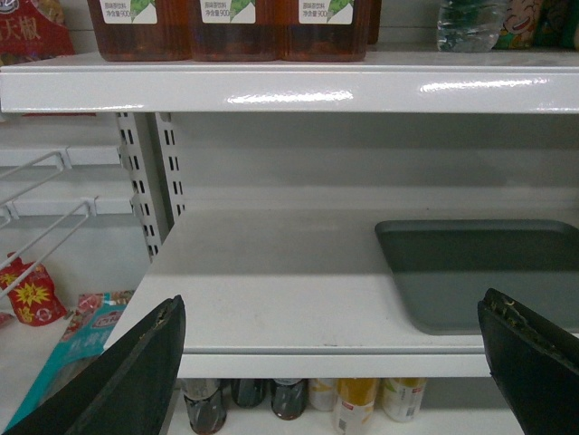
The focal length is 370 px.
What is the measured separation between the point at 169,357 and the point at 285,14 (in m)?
0.269

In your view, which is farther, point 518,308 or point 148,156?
point 148,156

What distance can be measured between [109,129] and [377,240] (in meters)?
0.491

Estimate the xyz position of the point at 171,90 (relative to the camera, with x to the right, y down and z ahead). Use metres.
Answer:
(-0.091, -0.099, 0.267)

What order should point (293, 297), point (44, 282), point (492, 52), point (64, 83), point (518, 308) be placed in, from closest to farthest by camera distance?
point (518, 308) → point (64, 83) → point (492, 52) → point (293, 297) → point (44, 282)

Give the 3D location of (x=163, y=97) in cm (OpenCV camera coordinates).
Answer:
(-9.7, -9.4, 26.9)

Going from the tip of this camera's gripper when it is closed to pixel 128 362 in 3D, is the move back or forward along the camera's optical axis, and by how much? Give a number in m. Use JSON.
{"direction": "back", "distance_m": 0.026}

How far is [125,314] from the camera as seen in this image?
1.517 feet

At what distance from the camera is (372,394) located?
1.874 feet

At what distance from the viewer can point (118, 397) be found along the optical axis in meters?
0.071

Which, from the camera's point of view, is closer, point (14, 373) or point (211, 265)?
point (211, 265)

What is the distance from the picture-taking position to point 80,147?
62.3 centimetres

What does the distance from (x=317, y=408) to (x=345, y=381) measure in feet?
0.438

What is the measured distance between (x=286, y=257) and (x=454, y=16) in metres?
0.375

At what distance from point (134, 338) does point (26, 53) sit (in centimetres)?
60.1

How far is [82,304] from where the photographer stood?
0.776 meters

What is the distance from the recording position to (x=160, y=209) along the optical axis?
28.62 inches

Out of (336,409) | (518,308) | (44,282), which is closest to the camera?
(518,308)

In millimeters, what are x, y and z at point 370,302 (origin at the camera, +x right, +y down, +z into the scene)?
(95, 98, 474)

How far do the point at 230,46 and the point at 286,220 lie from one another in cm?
41.7

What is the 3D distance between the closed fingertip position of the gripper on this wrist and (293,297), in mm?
392

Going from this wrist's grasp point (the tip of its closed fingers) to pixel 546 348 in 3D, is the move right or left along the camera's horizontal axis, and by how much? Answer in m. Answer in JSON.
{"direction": "right", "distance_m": 0.044}

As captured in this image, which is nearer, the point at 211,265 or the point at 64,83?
the point at 64,83

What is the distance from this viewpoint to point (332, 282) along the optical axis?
0.513m

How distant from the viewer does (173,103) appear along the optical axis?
0.887 feet

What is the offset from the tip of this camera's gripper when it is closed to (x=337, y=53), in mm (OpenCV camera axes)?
(24, -160, 191)

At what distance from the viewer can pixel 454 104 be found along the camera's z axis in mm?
270
